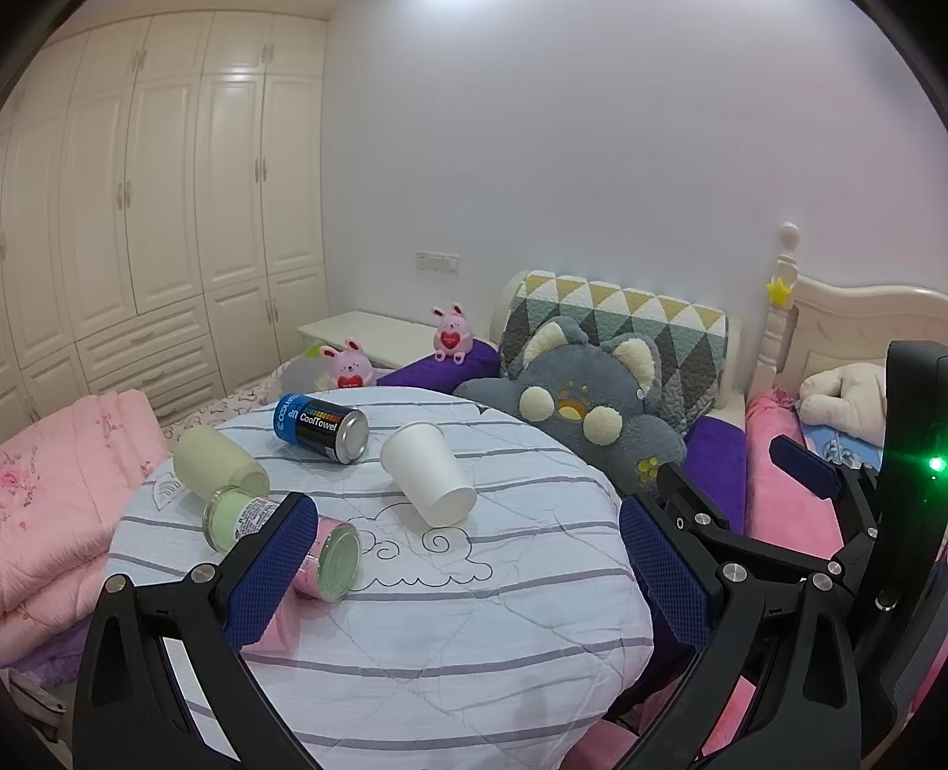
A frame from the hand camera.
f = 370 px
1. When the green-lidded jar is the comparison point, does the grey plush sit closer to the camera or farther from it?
Farther
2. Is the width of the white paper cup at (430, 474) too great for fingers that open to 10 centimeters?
No
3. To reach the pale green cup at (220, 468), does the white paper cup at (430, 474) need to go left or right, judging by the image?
Left
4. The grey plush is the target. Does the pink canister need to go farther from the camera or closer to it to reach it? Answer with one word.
Farther
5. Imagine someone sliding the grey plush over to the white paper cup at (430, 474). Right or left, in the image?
Left
